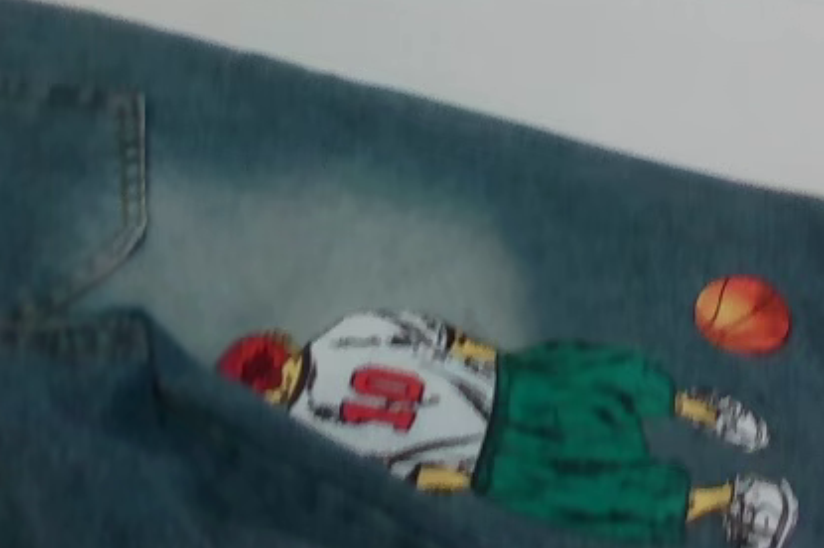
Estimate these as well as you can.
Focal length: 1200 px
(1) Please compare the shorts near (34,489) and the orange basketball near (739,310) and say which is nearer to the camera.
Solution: the shorts
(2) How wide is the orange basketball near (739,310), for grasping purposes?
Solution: 0.026 m
